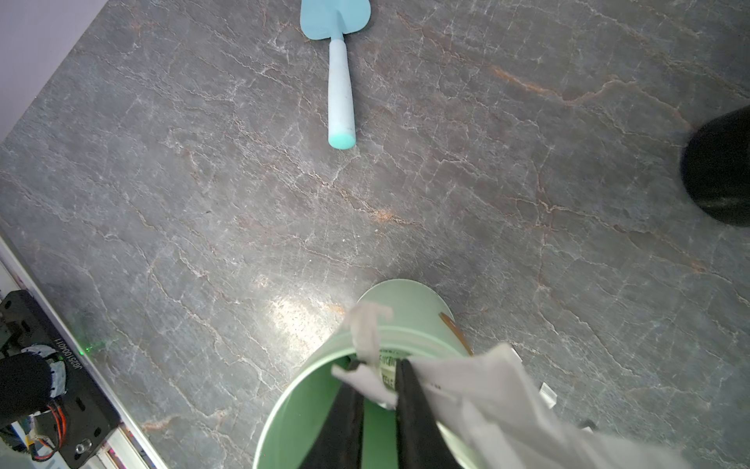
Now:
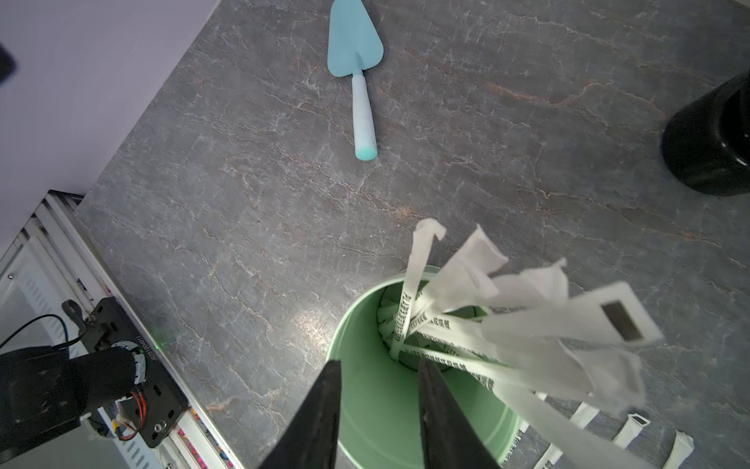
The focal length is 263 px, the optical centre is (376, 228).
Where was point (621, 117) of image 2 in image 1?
[641, 124]
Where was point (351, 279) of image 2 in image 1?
[317, 289]
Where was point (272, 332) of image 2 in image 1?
[221, 344]
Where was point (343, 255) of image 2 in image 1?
[310, 260]
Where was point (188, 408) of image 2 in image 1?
[119, 425]
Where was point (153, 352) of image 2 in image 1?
[76, 358]
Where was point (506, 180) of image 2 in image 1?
[504, 187]
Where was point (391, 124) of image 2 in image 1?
[374, 107]
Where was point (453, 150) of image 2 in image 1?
[446, 146]
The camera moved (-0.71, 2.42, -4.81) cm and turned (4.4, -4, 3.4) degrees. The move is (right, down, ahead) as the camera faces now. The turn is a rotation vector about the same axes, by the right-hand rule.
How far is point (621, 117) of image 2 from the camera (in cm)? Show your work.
In image 1: (641, 124)
Lens distortion: small, but non-square pixels can throw off triangulation
Depth ≈ 26.9 cm
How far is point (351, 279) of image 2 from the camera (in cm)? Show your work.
In image 1: (317, 289)
Lens distortion: small
Corrected for the turn = (317, 289) rotated by (-4.4, 4, -3.4) degrees = (339, 313)
Disparity in y = 313 − 279 = 34 px
Pixels from centre = 313 − 228 = 85 px
Depth = (focal length × move down − pixels from centre × move ahead) / disparity = (263 × 2.42 − 85 × (-4.81)) / 34 = (636.46 − (-408.85)) / 34 = 1045.31 / 34 = 30.7 cm
